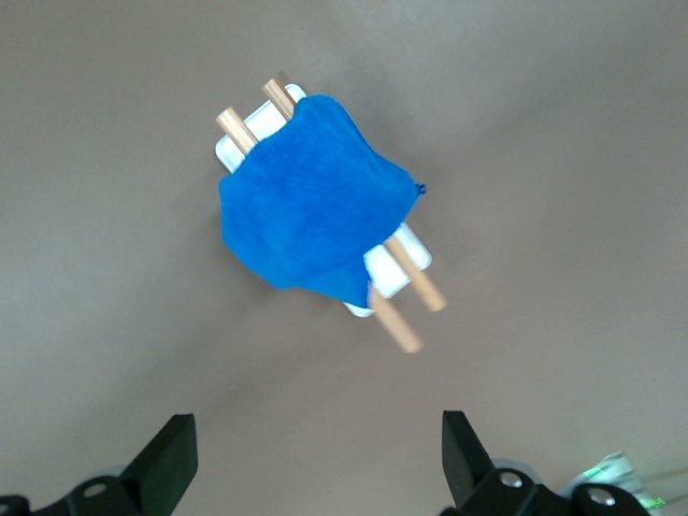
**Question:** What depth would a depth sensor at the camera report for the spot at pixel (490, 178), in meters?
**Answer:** 0.464 m.

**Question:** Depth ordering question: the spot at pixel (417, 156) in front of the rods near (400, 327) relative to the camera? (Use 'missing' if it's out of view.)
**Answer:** No.

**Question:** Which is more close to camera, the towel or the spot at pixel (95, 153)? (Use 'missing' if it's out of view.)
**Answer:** The towel.

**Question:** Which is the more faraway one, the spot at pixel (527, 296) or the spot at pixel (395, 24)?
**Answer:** The spot at pixel (527, 296).

